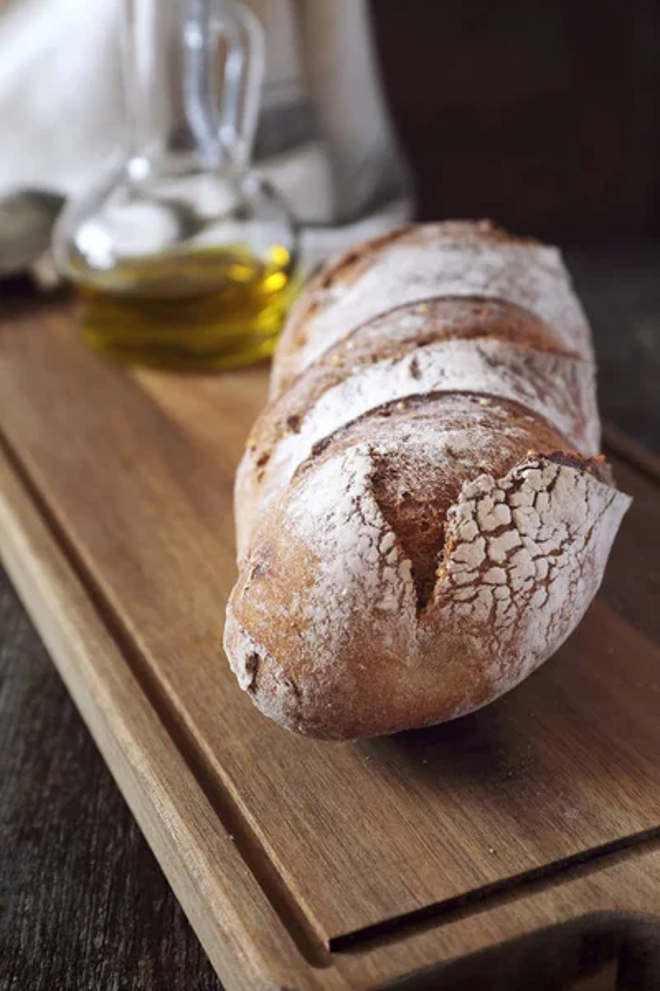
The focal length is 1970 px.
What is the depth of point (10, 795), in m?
0.635
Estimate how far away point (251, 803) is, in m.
0.582
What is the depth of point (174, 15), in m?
0.830
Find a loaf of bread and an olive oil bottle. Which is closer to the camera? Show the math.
Loaf of bread: pixel (418, 484), depth ≈ 58.3 cm
Olive oil bottle: pixel (190, 308), depth ≈ 83.1 cm
Compare the depths: 58.3 < 83.1
Closer: loaf of bread
